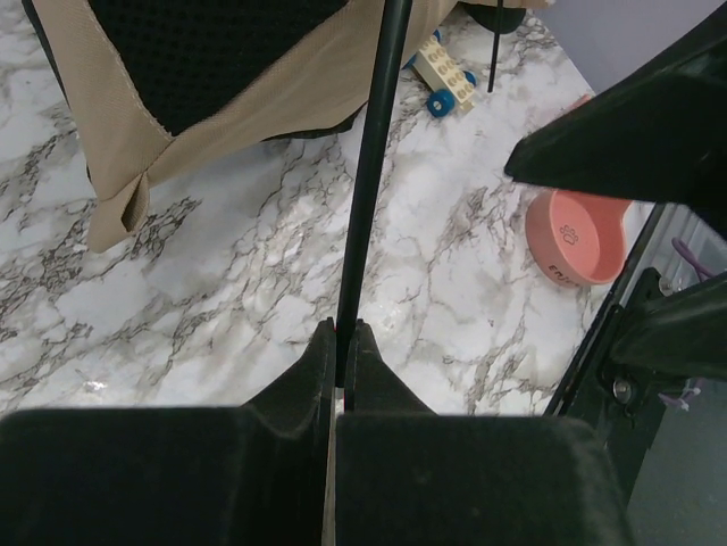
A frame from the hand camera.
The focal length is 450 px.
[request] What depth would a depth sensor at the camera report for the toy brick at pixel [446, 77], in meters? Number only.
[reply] 0.473
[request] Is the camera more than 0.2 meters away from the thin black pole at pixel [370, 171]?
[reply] no
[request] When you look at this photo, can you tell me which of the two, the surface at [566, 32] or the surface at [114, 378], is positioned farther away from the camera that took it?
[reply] surface at [566, 32]
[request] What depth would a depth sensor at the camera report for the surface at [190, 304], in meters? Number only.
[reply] 0.335
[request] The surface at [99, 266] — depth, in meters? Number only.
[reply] 0.313
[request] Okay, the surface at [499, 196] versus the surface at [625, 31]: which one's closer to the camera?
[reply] surface at [499, 196]
